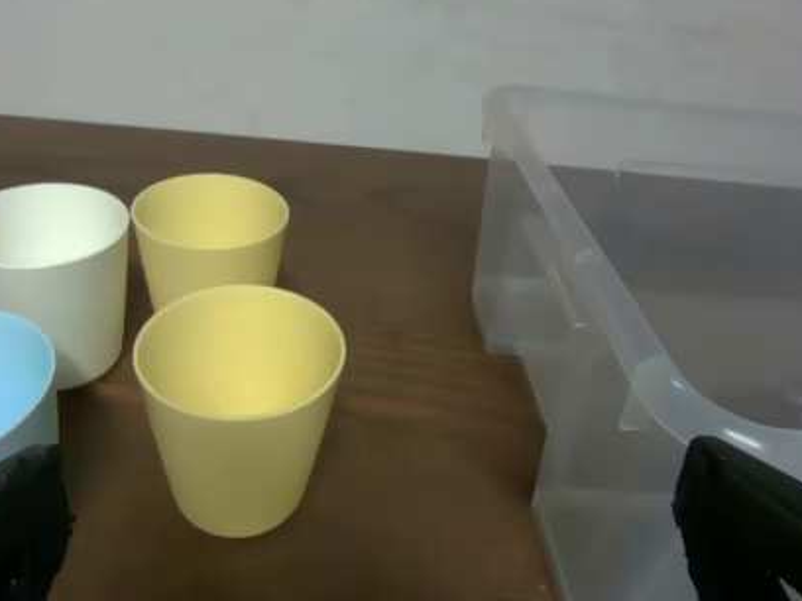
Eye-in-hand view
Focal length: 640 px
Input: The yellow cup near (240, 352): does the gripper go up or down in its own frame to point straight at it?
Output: Down
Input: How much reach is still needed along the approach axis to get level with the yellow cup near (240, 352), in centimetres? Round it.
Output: Approximately 16 cm
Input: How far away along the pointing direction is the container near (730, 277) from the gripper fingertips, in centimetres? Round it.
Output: Approximately 32 cm
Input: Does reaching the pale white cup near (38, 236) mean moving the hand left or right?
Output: Left
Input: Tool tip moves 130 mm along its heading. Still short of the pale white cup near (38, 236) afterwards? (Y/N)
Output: Y
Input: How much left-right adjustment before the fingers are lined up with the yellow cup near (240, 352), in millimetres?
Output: 51 mm left
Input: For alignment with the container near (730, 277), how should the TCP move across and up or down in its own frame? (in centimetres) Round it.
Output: 26 cm right; 14 cm down
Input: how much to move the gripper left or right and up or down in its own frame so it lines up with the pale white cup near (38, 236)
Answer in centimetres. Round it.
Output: 16 cm left; 7 cm down
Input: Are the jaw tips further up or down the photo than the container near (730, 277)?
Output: Down
